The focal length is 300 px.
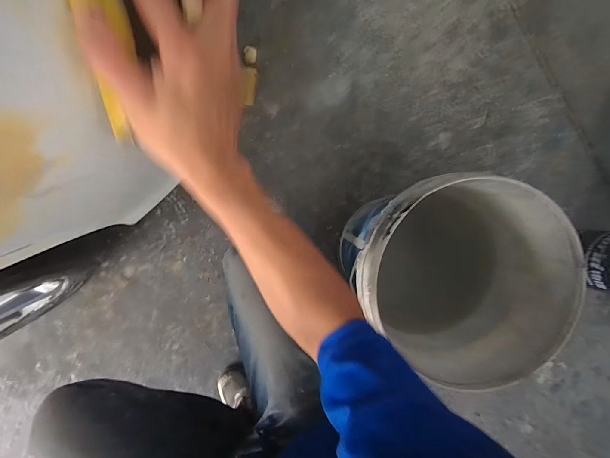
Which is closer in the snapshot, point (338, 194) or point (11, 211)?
point (11, 211)

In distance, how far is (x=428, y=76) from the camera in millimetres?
745

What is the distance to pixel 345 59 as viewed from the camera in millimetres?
720

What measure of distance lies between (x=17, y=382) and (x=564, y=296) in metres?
1.192

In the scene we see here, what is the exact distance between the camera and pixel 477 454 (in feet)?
0.804

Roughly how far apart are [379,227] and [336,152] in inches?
14.12

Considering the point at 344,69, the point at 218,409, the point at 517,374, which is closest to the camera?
the point at 517,374

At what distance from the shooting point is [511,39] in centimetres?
73.6

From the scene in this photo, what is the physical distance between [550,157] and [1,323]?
1296mm

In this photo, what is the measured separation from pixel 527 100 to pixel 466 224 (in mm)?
429

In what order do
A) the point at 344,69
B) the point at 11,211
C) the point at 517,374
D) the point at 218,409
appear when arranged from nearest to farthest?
the point at 11,211 → the point at 517,374 → the point at 218,409 → the point at 344,69

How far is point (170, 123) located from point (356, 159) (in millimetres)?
593

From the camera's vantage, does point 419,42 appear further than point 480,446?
Yes

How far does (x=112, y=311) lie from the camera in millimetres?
748

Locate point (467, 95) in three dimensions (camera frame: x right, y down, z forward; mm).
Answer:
(400, -327, 747)

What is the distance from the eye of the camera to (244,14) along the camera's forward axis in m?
0.684

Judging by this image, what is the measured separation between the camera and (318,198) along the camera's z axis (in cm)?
74.3

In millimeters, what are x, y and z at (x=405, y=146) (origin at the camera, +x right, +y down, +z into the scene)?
(250, -204, 756)

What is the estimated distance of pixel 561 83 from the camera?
79.0 centimetres

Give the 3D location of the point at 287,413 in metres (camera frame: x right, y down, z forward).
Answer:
(-0.028, 0.289, 0.476)

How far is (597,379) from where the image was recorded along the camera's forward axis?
837mm

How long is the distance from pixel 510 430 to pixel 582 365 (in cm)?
26.5

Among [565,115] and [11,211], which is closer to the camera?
[11,211]
